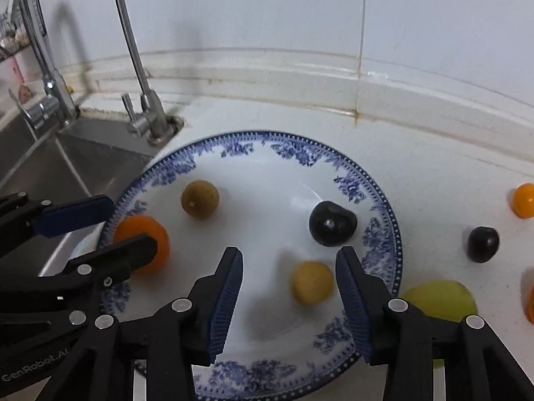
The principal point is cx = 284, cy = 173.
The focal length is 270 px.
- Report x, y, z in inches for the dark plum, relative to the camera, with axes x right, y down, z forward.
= (1.1, 1.0, 6.4)
